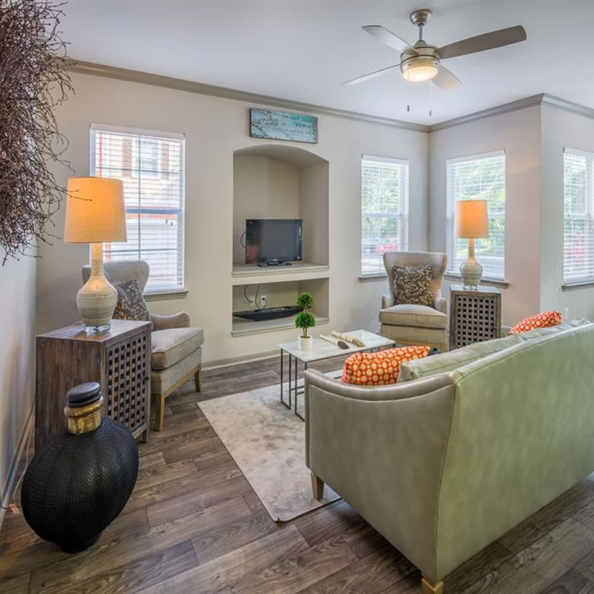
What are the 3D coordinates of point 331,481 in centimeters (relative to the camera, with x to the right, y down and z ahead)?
(16, 86, 184)

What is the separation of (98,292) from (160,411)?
95 centimetres

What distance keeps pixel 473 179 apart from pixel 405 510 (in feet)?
15.1

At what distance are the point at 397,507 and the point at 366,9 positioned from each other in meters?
2.88

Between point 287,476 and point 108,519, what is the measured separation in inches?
36.6

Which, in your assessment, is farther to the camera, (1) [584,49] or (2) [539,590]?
(1) [584,49]

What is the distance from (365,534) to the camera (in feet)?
5.85

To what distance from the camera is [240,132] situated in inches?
161

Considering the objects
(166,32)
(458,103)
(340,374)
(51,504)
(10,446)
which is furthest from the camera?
(458,103)

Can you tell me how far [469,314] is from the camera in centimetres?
416

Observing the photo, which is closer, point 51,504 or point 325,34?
point 51,504

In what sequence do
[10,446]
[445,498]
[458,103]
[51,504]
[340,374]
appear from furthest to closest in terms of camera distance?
[458,103]
[340,374]
[10,446]
[51,504]
[445,498]

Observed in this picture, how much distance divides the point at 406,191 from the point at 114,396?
4480 mm

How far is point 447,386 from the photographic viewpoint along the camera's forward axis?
3.99 ft

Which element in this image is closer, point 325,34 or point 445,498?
point 445,498

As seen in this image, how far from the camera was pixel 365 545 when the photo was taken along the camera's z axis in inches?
67.7

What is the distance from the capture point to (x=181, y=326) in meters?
3.42

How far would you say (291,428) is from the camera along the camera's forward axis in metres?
2.78

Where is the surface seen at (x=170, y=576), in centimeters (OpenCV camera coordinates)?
(-51, 112, 158)

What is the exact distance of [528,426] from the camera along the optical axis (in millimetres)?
1502

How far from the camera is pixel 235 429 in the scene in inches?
109

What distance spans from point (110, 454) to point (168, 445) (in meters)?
0.94

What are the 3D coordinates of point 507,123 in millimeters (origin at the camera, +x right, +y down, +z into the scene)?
(2416, -1993, 4512)
